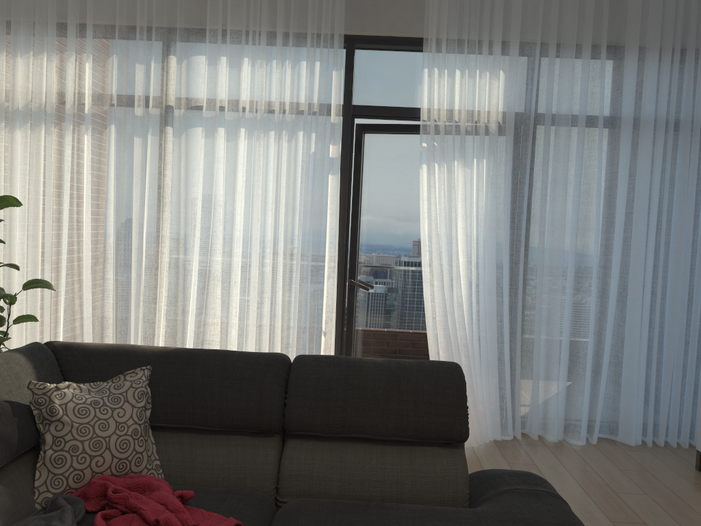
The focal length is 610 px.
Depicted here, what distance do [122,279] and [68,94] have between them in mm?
1169

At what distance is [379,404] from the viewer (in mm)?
2119

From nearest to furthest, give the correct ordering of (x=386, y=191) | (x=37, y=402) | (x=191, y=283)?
(x=37, y=402), (x=191, y=283), (x=386, y=191)

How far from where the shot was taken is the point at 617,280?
370 cm

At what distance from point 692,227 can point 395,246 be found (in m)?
1.82

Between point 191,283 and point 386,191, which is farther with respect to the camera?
point 386,191

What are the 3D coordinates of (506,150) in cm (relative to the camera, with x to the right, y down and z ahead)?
(93, -68, 364)

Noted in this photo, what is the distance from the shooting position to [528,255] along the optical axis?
380 centimetres

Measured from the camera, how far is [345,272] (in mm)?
3987

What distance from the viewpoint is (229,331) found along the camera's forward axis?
375cm

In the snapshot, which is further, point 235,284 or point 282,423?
point 235,284

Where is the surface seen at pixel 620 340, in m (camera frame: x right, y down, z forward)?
(1.69, 0.48, 3.79)

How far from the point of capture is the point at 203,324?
3.86 meters

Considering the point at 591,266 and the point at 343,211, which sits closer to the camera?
the point at 591,266

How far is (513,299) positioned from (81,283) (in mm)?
2725

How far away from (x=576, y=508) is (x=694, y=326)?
1548 millimetres

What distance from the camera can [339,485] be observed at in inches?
79.7

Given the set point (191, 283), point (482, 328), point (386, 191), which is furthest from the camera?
point (386, 191)

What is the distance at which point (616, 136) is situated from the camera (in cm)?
371

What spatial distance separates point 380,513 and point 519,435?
213 cm

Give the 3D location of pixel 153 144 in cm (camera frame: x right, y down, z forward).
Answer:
(-121, -73, 373)

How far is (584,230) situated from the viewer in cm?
372

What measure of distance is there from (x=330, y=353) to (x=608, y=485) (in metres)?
1.69
